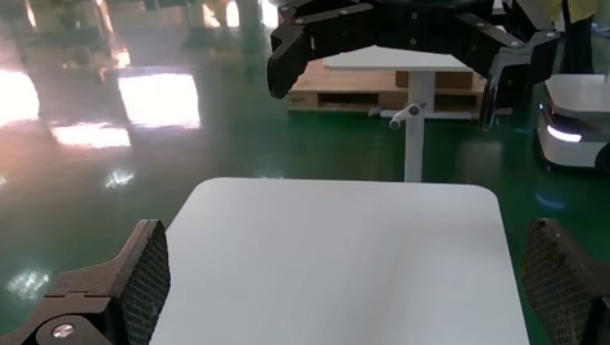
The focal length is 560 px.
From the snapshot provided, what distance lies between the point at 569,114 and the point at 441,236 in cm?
148.9

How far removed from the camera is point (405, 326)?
0.758m

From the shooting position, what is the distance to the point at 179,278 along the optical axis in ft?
2.816

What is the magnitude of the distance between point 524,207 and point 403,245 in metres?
1.364

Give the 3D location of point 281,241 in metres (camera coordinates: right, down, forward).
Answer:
(-0.039, 0.116, 0.925)

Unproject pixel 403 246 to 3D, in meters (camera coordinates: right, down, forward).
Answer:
(0.159, 0.121, 0.901)

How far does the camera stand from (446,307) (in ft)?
2.584

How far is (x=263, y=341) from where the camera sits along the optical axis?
739 millimetres

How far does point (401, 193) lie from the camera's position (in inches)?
40.31

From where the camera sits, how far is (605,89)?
220.6cm

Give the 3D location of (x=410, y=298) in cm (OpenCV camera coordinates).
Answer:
(15.2, 18.3, 80.3)

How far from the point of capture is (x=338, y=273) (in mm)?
854

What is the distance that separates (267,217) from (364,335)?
314mm

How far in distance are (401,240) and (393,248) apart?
0.024 meters

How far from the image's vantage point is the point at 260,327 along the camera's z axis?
76.1cm

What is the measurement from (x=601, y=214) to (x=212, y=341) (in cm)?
177.3

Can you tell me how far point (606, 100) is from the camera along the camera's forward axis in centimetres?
215.7

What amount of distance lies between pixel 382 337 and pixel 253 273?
22.9cm
